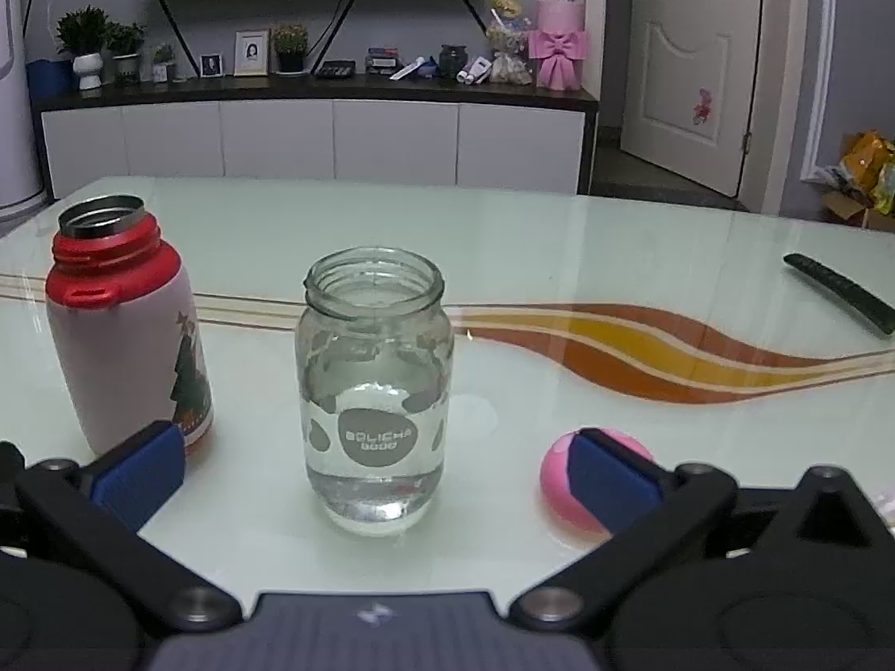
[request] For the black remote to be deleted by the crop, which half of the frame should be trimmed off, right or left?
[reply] right
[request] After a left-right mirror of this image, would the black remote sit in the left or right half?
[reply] left
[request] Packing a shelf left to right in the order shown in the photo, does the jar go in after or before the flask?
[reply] after
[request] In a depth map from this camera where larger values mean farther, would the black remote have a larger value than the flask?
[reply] yes
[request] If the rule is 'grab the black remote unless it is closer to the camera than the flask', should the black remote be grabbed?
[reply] yes
